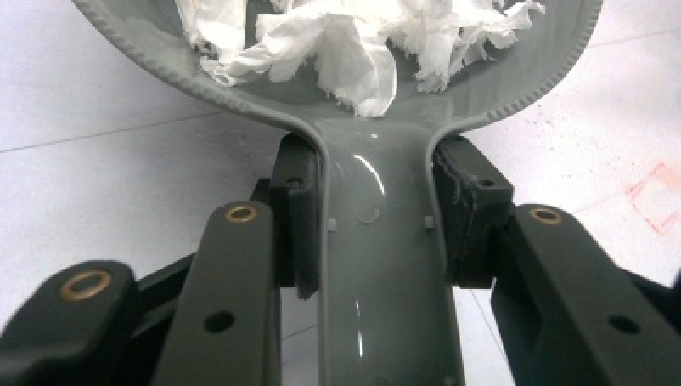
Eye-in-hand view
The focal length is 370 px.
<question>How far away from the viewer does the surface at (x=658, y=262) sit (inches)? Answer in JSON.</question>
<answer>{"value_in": 6.7}</answer>
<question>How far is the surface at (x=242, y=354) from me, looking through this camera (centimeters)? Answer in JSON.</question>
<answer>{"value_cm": 4.7}</answer>
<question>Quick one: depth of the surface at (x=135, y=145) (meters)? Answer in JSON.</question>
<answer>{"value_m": 0.136}</answer>
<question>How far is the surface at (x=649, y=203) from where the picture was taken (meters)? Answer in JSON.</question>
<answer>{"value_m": 0.186}</answer>
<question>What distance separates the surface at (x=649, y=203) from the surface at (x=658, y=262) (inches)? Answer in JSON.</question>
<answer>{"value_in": 1.3}</answer>
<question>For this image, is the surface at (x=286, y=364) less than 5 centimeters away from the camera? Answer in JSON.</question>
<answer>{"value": false}</answer>
